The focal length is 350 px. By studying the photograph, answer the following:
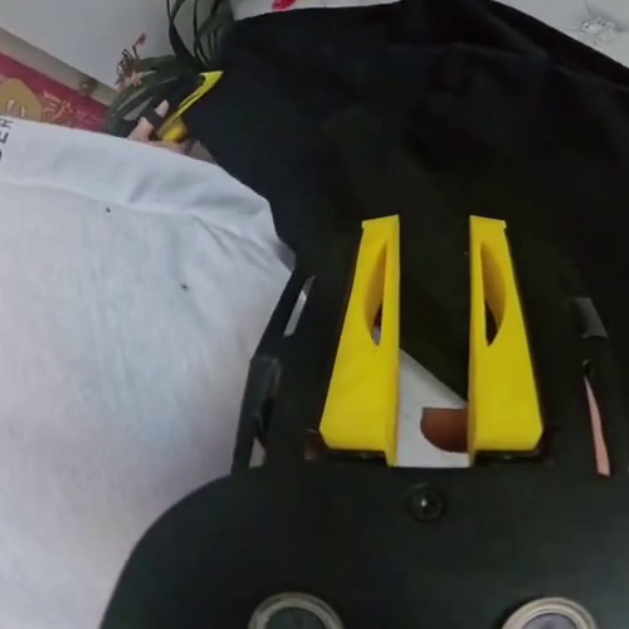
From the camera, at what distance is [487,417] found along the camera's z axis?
62 millimetres

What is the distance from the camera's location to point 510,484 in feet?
0.156

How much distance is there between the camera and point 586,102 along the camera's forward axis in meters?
0.173

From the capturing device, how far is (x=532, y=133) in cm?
20.4

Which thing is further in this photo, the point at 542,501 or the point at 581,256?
the point at 581,256

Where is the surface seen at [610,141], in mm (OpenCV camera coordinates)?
(205, -115, 166)

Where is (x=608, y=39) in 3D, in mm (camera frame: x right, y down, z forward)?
(240, -227, 162)

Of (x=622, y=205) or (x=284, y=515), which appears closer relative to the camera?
(x=284, y=515)

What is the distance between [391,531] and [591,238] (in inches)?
9.11

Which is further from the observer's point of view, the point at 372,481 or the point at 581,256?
the point at 581,256

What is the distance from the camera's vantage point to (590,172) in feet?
0.585

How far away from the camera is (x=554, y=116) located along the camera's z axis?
7.53 inches

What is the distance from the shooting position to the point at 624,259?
0.548ft

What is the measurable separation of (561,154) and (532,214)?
0.053 m

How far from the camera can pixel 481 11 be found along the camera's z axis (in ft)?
0.750

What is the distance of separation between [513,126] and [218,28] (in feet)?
3.467

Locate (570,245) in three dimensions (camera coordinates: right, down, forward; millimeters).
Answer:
(171, -40, 192)

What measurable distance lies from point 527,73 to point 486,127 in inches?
2.43

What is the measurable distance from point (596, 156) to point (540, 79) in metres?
0.082

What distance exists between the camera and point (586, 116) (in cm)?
17.5

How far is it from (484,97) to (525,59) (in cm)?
5.2
